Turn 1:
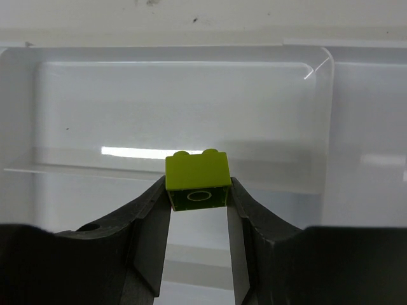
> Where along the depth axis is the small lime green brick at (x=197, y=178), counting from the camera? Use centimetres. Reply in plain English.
As far as I can tell, the small lime green brick at (x=197, y=178) is 13.7 cm from the camera.
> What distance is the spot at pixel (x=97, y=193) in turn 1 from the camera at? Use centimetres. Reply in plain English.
From the lens, the spot at pixel (x=97, y=193) in turn 1 is about 23.4 cm away.
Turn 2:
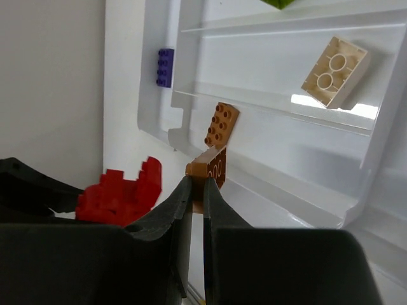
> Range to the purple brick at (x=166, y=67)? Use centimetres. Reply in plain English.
The purple brick at (x=166, y=67) lies at roughly 41.9 cm from the camera.
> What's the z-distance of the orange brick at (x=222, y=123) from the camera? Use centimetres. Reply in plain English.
Along the camera's viewing axis, the orange brick at (x=222, y=123) is 31.5 cm out.
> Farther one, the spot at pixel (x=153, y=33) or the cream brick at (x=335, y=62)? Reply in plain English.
Depth comparison of the spot at pixel (x=153, y=33) and the cream brick at (x=335, y=62): the farther is the spot at pixel (x=153, y=33).
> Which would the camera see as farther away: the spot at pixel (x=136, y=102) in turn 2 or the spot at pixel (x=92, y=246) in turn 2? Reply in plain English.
Seen from the camera, of the spot at pixel (x=136, y=102) in turn 2 and the spot at pixel (x=92, y=246) in turn 2 the further one is the spot at pixel (x=136, y=102) in turn 2.
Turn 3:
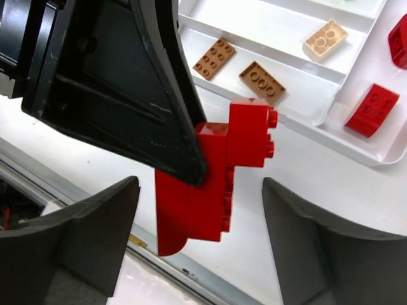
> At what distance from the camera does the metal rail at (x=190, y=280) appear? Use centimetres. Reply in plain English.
Measured from the camera, the metal rail at (x=190, y=280) is 35.7 cm away.
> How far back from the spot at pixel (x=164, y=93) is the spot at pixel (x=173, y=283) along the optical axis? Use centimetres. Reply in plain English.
Behind the spot at pixel (x=164, y=93), at a greater camera distance, sits the spot at pixel (x=173, y=283), by 24.5 cm.
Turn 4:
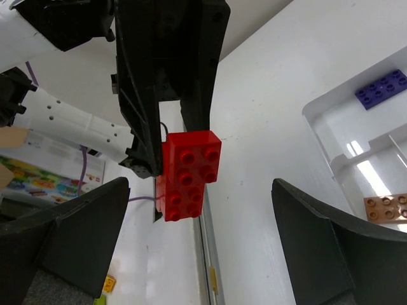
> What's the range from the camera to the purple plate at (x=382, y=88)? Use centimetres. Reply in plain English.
The purple plate at (x=382, y=88) lies at roughly 36.4 cm from the camera.
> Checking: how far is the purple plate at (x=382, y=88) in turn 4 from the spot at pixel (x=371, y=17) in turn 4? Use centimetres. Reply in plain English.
The real-world distance between the purple plate at (x=382, y=88) in turn 4 and the spot at pixel (x=371, y=17) in turn 4 is approximately 16.5 cm.
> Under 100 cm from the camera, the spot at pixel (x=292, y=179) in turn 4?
Yes.
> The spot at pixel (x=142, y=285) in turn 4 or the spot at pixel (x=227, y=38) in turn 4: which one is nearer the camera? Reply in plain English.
Between the spot at pixel (x=227, y=38) in turn 4 and the spot at pixel (x=142, y=285) in turn 4, the nearer to the camera turns out to be the spot at pixel (x=142, y=285) in turn 4.
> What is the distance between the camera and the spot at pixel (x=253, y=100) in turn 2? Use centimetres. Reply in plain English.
The estimated depth of the spot at pixel (x=253, y=100) in turn 2 from the camera is 28.6 cm.
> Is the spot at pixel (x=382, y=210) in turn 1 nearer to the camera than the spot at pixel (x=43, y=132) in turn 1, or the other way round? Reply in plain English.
Of the spot at pixel (x=43, y=132) in turn 1 and the spot at pixel (x=382, y=210) in turn 1, the shallower in depth is the spot at pixel (x=382, y=210) in turn 1.
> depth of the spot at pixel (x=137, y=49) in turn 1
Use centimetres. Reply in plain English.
Relative to the camera, the spot at pixel (x=137, y=49) in turn 1 sits at a depth of 19.7 cm.
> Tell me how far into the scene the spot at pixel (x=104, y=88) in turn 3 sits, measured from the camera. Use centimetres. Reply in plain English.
The distance from the camera to the spot at pixel (x=104, y=88) in turn 3 comes out to 11.0 cm.
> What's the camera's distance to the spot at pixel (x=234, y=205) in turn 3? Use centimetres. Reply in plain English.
The spot at pixel (x=234, y=205) in turn 3 appears at a camera distance of 35.4 cm.
